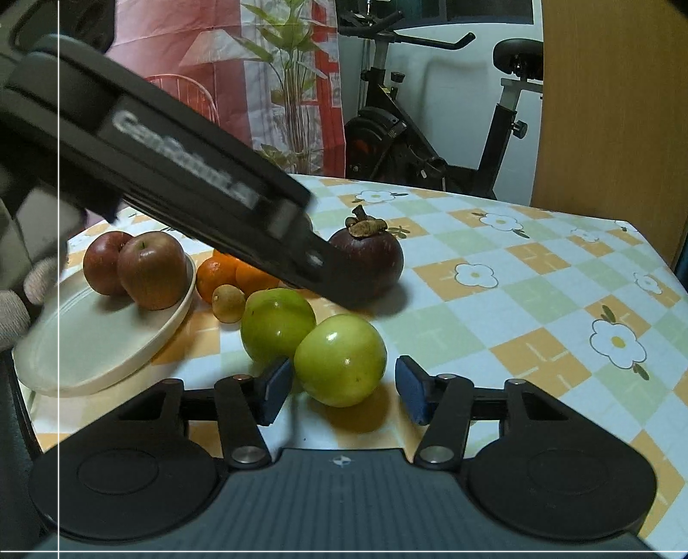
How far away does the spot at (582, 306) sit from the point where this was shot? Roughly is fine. About 217 mm.
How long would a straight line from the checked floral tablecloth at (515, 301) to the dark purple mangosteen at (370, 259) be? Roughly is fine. I'd say 125 mm.
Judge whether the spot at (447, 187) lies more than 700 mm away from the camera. yep
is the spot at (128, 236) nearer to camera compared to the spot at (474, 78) yep
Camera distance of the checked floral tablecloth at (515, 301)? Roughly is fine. I'd estimate 231 mm.
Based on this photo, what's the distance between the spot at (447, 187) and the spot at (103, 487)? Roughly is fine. My estimate is 1095 mm.
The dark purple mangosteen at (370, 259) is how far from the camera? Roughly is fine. Roughly 217 mm from the viewpoint.
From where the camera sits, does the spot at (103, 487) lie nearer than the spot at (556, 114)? yep
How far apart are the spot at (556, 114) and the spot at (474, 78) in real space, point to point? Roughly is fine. Straight line: 824 mm.
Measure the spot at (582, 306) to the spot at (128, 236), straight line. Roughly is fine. That's roughly 411 mm.
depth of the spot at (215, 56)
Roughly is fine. Maybe 794 mm.
